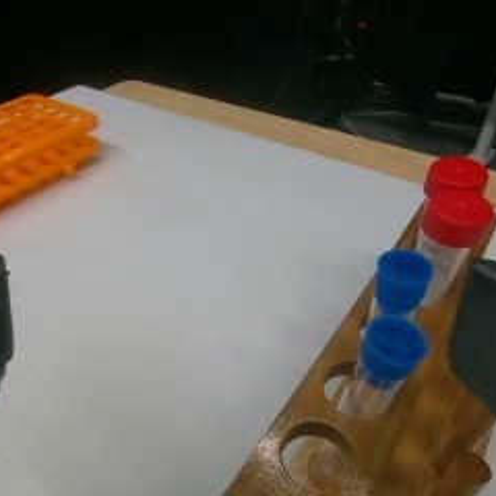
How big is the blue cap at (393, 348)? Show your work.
True size ~ 1.8 cm
Edges: (386, 379), (401, 319)
Size in the image = sqrt((401 - 386)**2 + (379 - 319)**2) = 62 px
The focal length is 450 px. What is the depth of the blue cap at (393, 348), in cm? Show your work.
Distance = focal length * true size / size in the image = 450 * 1.8 / 62 = 13.1 cm
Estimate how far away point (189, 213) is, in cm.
39.1
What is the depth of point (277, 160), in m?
0.449
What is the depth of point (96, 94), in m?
0.631
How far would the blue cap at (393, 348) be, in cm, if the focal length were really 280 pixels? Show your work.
Distance = focal length * true size / size in the image = 280 * 1.8 / 62 = 8.1 cm
